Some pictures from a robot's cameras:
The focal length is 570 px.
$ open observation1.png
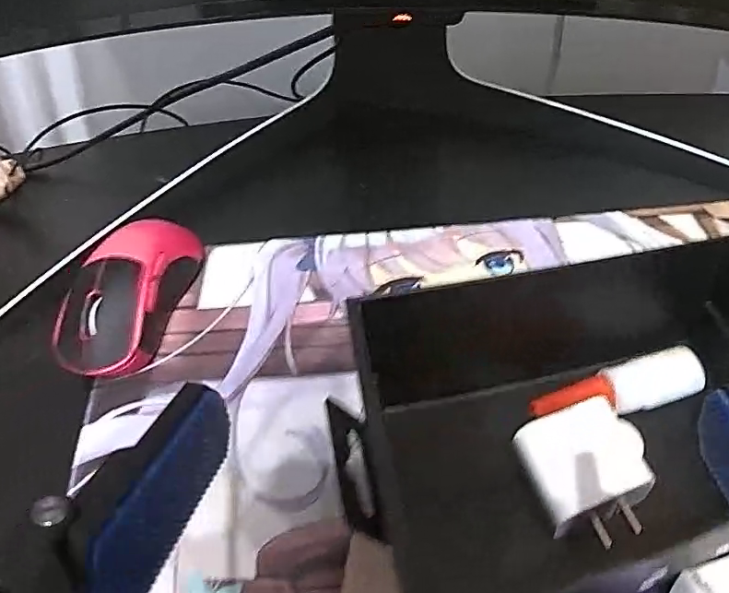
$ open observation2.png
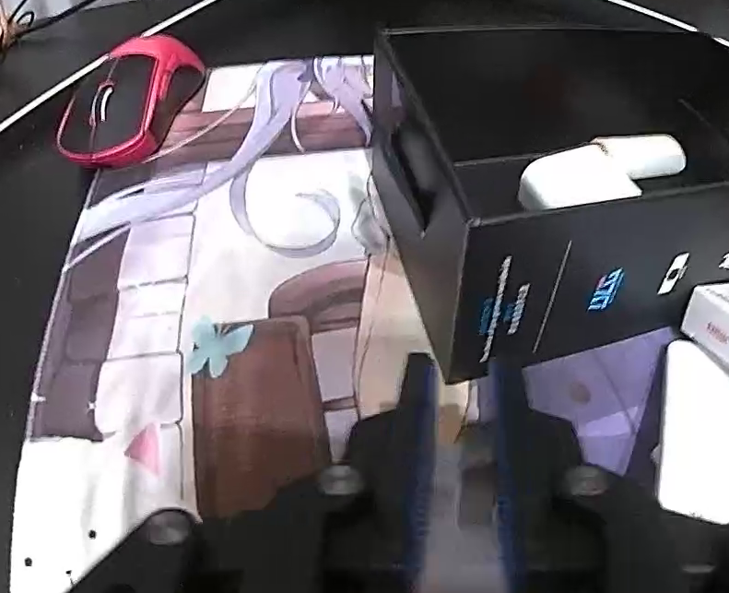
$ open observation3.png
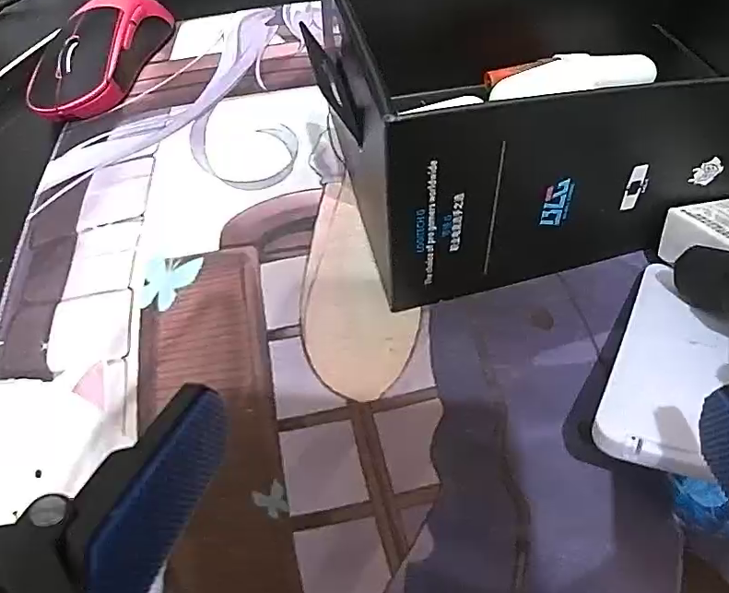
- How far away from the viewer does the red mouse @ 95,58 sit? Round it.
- In camera coordinates, the red mouse @ 95,58 has a depth of 24 cm.
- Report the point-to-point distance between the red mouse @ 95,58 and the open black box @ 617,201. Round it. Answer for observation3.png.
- The red mouse @ 95,58 and the open black box @ 617,201 sit about 25 cm from each other.
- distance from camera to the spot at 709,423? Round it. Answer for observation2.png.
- The distance between the lens and the spot at 709,423 is 15 cm.
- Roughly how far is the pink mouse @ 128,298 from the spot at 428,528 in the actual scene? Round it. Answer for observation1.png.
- Taking depth into account, the pink mouse @ 128,298 and the spot at 428,528 are 18 cm apart.
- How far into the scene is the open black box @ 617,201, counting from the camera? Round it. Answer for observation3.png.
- The z-distance from the camera to the open black box @ 617,201 is 16 cm.
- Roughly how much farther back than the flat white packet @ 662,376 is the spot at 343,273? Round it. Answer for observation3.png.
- Seen from the camera, the spot at 343,273 lies further off than the flat white packet @ 662,376 by about 6 cm.
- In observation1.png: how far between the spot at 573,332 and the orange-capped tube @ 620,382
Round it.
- Measured in 3D, the distance from the spot at 573,332 to the orange-capped tube @ 620,382 is 3 cm.
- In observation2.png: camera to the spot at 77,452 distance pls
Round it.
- The photo places the spot at 77,452 at a depth of 17 cm.
